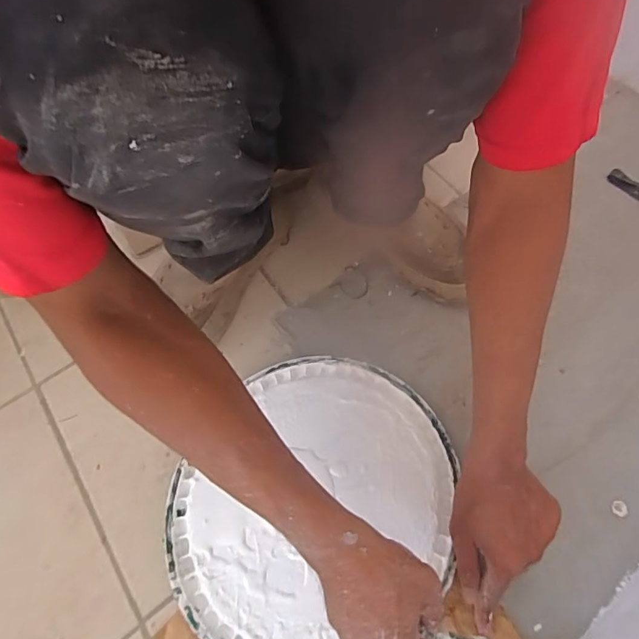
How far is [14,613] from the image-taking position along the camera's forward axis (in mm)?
540

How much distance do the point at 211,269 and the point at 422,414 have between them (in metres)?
0.28

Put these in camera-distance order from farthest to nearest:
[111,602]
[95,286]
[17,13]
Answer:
[111,602] > [95,286] > [17,13]

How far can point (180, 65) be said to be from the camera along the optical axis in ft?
0.60

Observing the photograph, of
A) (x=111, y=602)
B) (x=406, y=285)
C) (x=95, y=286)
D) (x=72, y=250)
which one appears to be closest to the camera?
(x=72, y=250)

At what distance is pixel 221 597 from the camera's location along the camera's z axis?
49.7cm

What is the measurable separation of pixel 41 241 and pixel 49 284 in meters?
0.03

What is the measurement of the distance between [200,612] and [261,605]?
59mm

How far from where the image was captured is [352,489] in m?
0.51

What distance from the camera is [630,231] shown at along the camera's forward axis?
638mm

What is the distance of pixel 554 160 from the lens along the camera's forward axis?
31.4 centimetres

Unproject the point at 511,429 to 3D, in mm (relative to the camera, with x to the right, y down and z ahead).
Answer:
(174, 98, 420)

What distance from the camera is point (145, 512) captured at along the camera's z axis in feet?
1.83

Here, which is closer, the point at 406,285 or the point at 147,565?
the point at 147,565

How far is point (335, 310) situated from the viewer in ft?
2.07

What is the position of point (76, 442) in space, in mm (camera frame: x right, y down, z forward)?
(-276, 138, 603)

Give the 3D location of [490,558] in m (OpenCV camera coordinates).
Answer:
(0.156, 0.212, 0.430)

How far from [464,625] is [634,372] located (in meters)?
0.35

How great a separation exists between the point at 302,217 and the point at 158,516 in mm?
412

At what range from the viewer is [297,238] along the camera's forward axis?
2.252ft

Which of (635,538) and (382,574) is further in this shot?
(635,538)

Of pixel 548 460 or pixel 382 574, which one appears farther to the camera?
pixel 548 460

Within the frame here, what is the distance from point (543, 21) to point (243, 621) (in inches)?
21.38
